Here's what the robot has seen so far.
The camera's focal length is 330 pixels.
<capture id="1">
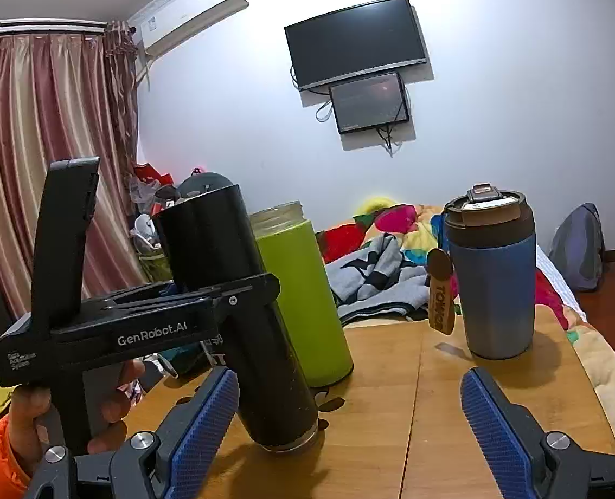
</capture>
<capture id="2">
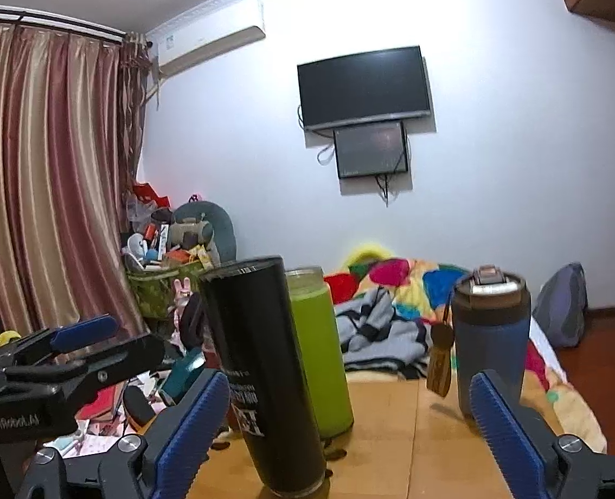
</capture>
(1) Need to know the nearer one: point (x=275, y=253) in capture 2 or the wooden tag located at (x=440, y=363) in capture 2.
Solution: wooden tag located at (x=440, y=363) in capture 2
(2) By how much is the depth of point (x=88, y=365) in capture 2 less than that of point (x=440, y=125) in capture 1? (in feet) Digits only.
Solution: 5.0
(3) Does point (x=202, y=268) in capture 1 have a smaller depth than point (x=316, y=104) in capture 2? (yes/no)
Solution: Yes.
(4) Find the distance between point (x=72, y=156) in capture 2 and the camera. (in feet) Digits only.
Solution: 5.4
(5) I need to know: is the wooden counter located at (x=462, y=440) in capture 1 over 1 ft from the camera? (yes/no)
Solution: No.
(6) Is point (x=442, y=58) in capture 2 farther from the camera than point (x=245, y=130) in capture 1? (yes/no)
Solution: No.
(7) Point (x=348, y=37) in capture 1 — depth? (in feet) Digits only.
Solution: 5.2
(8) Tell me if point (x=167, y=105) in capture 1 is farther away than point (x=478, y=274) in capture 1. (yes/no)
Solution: Yes.
